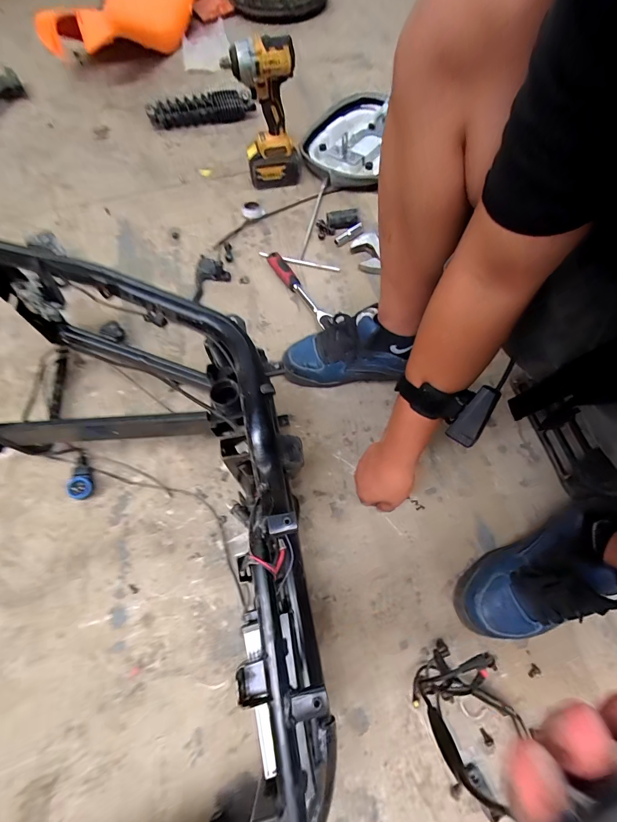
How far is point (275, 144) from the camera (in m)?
0.753
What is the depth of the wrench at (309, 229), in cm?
84.3
